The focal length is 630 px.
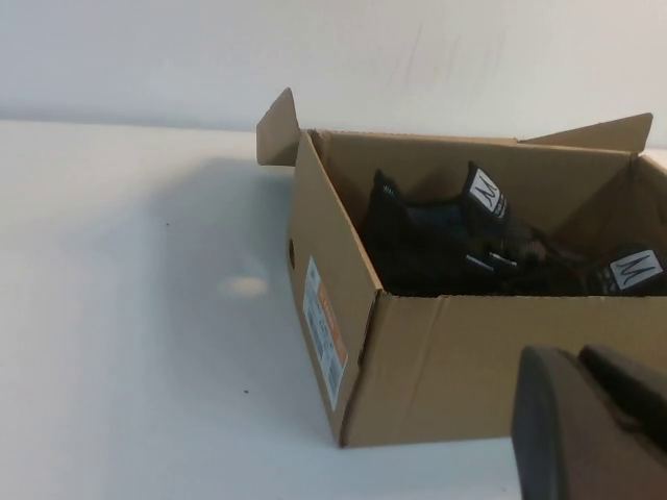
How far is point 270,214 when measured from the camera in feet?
2.089

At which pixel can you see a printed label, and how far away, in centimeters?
(325,333), 43.0 centimeters

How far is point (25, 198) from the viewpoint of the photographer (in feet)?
1.915

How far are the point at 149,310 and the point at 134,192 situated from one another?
0.611 feet

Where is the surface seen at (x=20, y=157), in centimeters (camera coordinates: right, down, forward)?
(-31.2, -10.7, 64.3)

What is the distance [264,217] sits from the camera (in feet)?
2.064

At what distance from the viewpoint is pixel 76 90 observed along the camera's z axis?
69.0cm

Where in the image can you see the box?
(459, 355)

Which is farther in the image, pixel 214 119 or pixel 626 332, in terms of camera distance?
pixel 214 119

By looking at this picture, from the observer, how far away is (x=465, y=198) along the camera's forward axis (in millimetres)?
501

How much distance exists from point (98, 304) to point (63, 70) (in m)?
0.323

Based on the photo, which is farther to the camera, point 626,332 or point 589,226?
point 589,226

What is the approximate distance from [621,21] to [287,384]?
70.1 centimetres

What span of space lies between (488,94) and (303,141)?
1.440 feet

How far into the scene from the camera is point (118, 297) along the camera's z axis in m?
0.492

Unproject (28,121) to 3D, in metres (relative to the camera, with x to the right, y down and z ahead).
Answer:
(-0.335, -0.159, 0.708)

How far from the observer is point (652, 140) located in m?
0.970

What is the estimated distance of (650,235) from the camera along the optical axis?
0.561 m

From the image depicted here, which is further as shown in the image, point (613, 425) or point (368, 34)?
point (368, 34)
